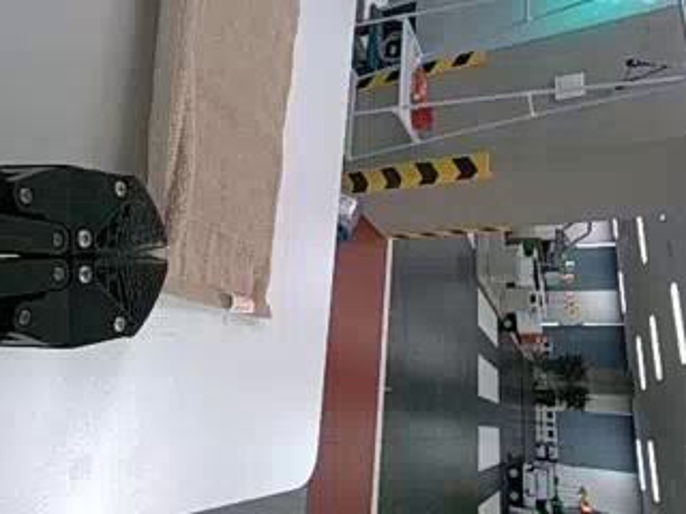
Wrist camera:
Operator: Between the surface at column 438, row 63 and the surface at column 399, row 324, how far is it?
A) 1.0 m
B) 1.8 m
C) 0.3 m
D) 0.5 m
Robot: B
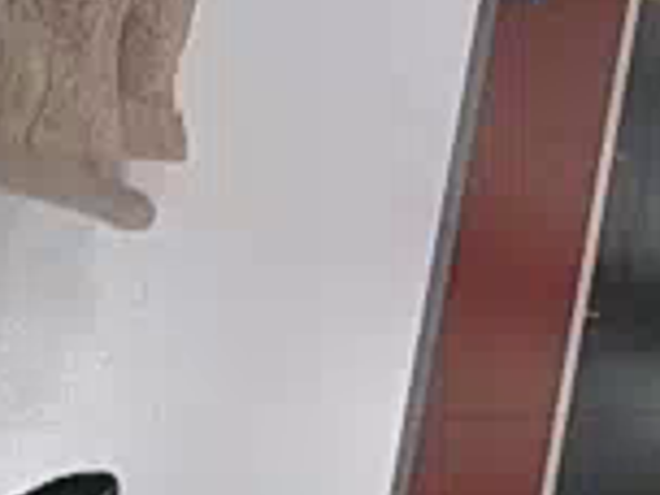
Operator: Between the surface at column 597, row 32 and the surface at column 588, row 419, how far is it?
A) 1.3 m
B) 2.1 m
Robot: A
